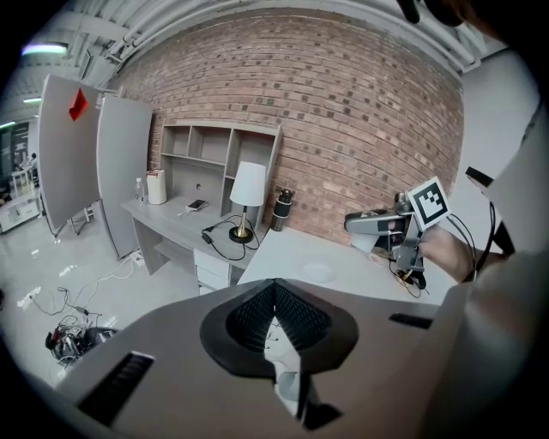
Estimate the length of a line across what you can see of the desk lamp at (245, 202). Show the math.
Actual size: about 12.3 cm
Edges: (231, 199), (258, 206)
Size in the image = sqrt((258 - 231)^2 + (206 - 199)^2) = 28 px
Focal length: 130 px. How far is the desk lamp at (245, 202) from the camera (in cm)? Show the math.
Distance from the camera = focal length * actual size / size in the image = 130 * 12.3 / 28 = 57.1 cm
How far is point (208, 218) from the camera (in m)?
0.766
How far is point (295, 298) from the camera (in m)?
0.072
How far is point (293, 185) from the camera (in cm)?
80.0
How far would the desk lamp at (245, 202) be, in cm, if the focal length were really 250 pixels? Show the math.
Distance from the camera = focal length * actual size / size in the image = 250 * 12.3 / 28 = 109.8 cm
